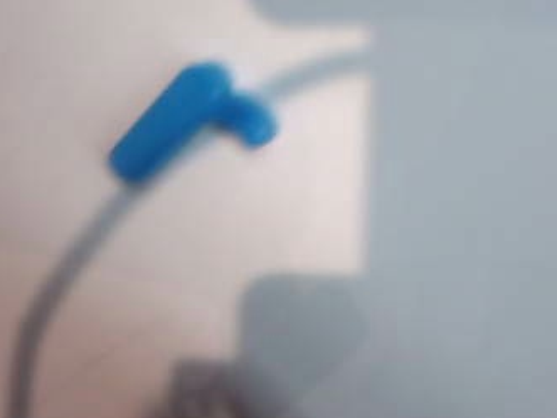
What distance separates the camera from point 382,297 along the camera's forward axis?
0.123 meters

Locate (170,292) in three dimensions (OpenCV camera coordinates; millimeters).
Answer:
(-18, 14, 130)

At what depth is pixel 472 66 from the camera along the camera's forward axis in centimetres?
11.2

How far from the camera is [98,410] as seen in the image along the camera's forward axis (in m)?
0.138

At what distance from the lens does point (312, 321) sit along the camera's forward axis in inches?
4.98

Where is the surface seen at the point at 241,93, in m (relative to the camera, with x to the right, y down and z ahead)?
(-0.006, -0.018, 0.118)

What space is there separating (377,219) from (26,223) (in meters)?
0.058

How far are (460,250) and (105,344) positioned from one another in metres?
0.062

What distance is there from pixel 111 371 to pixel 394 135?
6.3 centimetres

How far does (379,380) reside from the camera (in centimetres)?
12.7

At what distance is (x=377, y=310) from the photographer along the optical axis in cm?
12.4

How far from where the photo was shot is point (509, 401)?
0.123 metres

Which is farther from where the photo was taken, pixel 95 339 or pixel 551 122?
pixel 95 339

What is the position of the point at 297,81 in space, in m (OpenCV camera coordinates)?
(0.003, -0.020, 0.118)

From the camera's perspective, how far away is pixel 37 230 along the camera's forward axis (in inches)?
5.21

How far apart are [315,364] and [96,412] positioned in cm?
3.9

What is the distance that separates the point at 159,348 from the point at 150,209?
0.94 inches

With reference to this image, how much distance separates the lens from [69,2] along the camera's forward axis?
12.2 centimetres

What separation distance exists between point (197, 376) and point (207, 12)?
0.060 m
